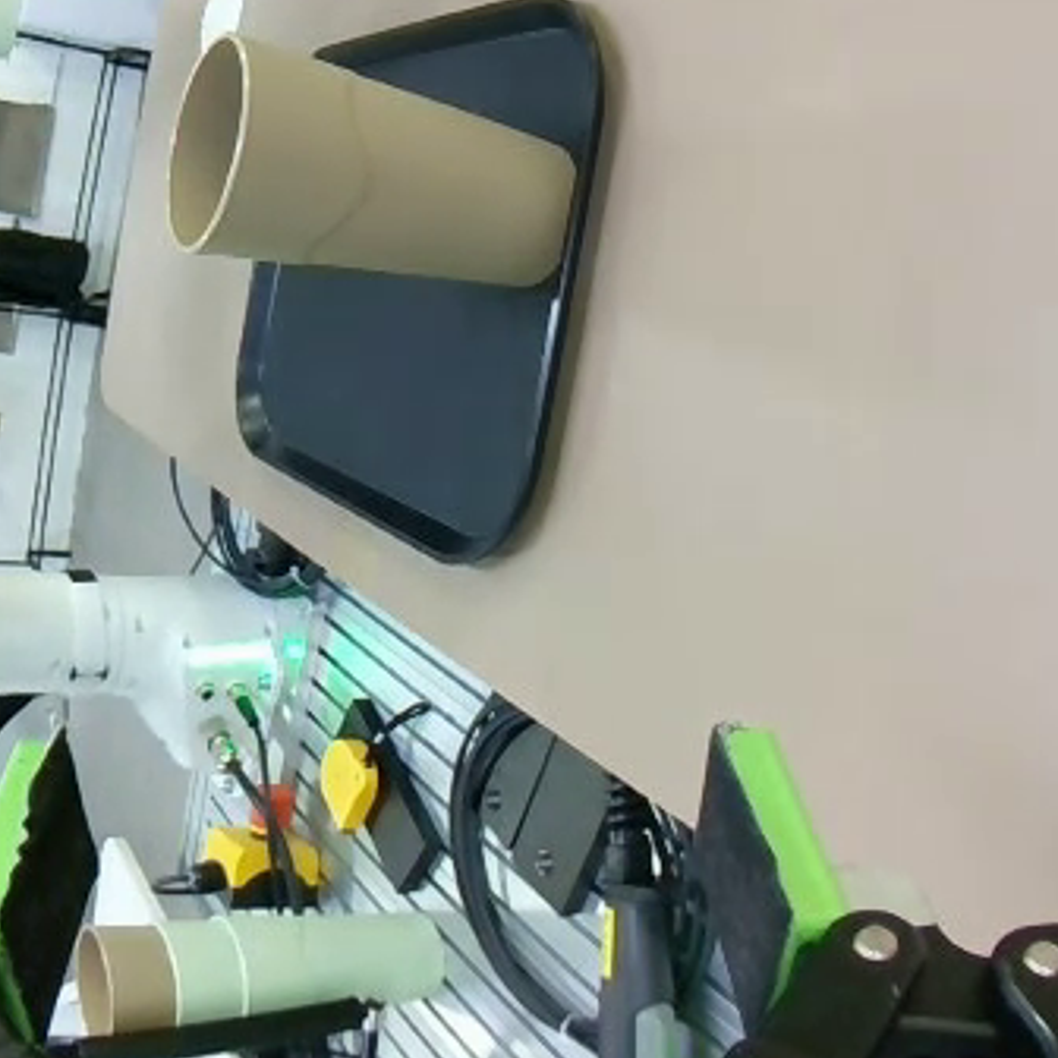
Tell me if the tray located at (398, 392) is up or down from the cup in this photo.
down
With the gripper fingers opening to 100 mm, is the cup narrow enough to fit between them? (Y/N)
Y.
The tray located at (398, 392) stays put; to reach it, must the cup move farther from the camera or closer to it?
farther
